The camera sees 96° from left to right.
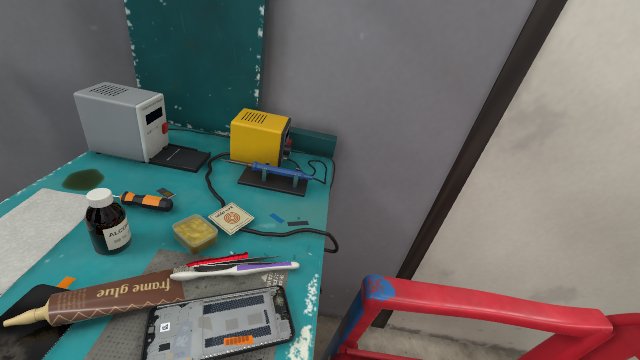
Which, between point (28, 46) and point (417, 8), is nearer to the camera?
point (417, 8)

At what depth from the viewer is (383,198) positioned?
854mm

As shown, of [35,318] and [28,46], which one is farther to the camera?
[28,46]

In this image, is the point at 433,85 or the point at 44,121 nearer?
the point at 433,85

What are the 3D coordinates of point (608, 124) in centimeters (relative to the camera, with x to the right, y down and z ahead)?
(68.8, -13.2, 68.5)

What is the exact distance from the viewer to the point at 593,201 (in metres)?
0.80

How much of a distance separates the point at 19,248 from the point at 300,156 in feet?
1.69

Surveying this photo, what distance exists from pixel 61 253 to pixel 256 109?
45.6 cm

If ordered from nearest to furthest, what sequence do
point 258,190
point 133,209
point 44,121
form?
point 133,209 → point 258,190 → point 44,121

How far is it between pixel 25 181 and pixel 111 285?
936mm

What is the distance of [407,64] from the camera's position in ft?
2.14

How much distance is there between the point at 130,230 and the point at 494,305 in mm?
702

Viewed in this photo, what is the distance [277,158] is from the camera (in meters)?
0.63

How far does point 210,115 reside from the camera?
0.72m

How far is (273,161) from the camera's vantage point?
0.64m

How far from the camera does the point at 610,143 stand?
70.9 cm

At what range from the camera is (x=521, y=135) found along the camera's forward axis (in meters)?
0.72

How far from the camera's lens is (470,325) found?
1.15 m

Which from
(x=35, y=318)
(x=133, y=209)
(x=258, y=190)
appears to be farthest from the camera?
(x=258, y=190)

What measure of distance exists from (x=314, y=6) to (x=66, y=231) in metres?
0.60

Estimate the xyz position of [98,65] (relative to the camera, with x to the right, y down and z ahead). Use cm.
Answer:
(-54.9, -28.4, 71.2)

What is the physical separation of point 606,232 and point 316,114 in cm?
92.5

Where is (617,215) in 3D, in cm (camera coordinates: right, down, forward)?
(84.7, 10.1, 81.8)
